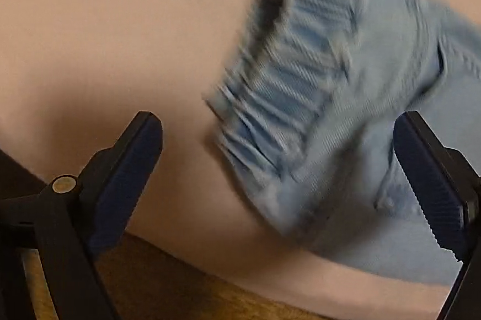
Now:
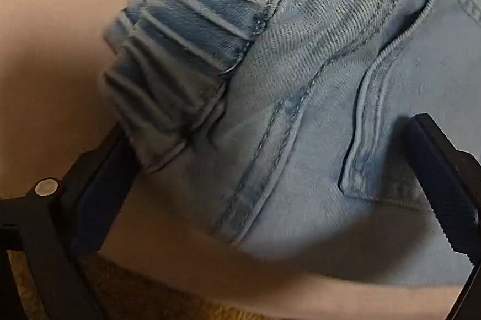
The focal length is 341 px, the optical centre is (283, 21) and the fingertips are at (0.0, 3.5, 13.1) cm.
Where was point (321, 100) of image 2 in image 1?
[366, 148]
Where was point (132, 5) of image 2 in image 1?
[230, 81]
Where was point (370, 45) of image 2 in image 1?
[398, 109]
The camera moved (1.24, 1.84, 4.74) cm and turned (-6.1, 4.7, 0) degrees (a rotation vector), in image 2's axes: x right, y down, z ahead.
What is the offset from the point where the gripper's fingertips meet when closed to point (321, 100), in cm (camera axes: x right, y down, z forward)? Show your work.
Match in image 1: (366, 148)
Lens distortion: too large to triangulate
Estimated depth ≈ 10.2 cm
Right of the camera = (x − centre x) × depth / focal length = (321 − 283) × 10.2 / 341 = 1.1 cm
Down from the camera = (y − centre y) × depth / focal length = (100 − 21) × 10.2 / 341 = 2.4 cm
Offset = (right, down, depth) − fingertips = (1.1, 2.4, 10.2) − (0.0, 3.5, 13.1) = (1.1, -1.1, -2.9) cm
Would closing now pinch that exact spot? maybe
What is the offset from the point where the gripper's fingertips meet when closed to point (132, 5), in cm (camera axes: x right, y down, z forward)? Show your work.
Match in image 1: (230, 81)
Lens distortion: too large to triangulate
Estimated depth ≈ 11.4 cm
Right of the camera ≈ -5.4 cm
Down from the camera ≈ -0.6 cm
Offset = (right, down, depth) − fingertips = (-5.4, -0.6, 11.4) − (0.0, 3.5, 13.1) = (-5.4, -4.1, -1.7) cm
Would closing now pinch that exact spot? no
